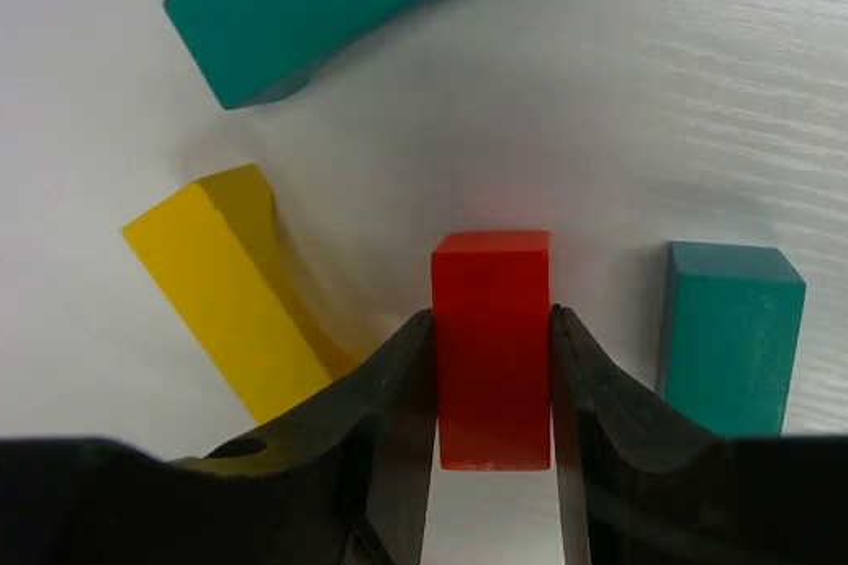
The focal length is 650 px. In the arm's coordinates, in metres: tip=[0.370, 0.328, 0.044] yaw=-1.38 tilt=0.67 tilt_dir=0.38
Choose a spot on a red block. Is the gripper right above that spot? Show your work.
Red block: at (491, 343)
Going straight down, the gripper lands at: (496, 324)
Offset right in the picture ~ 0.001 m
Offset up in the picture ~ 0.000 m
Picture right, in the arm's axes = (cos(yaw), sin(yaw)) = (cos(-1.38), sin(-1.38)) = (0.190, -0.982)
Picture up, in the arm's axes = (-sin(yaw), cos(yaw)) = (0.982, 0.190)
Move = offset right * picture right + offset up * picture up = 0.001 * (0.190, -0.982) + 0.000 * (0.982, 0.190) = (0.000, -0.001) m
Target = tip + move = (0.370, 0.328) + (0.000, -0.001) = (0.370, 0.327) m
Distance to move = sqrt(0.000**2 + (-0.001)**2) = 0.001 m
Lined up (within 0.02 m)? 0.001 < 0.02, so yes
